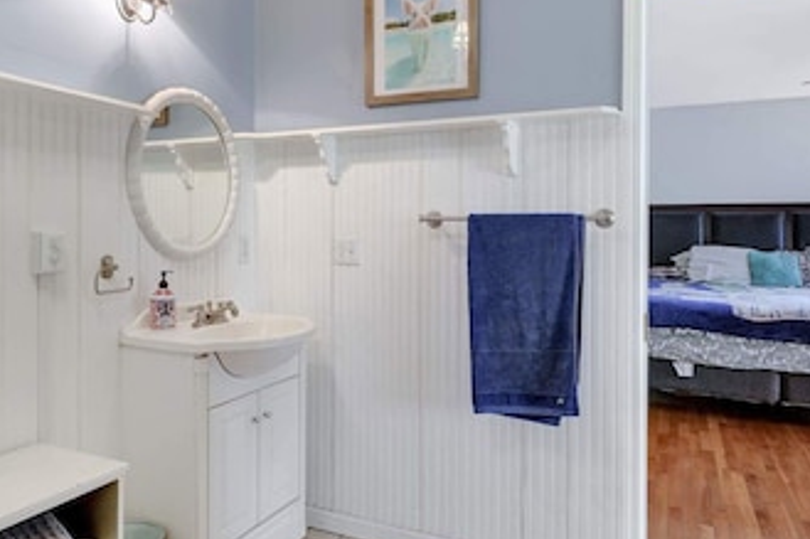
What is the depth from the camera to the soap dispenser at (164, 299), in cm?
215.2
